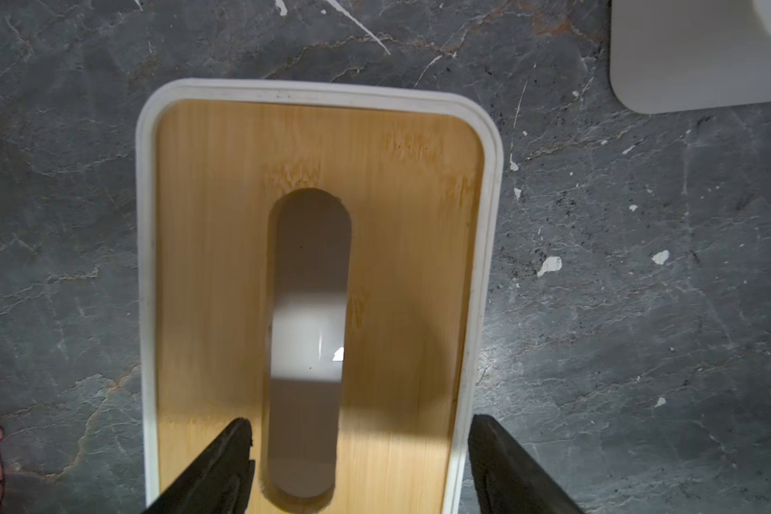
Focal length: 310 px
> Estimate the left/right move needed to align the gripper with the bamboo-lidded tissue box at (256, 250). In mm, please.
left by 33 mm
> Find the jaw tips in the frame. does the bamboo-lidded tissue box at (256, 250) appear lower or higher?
higher
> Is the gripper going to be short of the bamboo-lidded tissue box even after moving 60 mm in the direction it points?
no
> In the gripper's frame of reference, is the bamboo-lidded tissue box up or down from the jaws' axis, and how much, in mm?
up by 48 mm
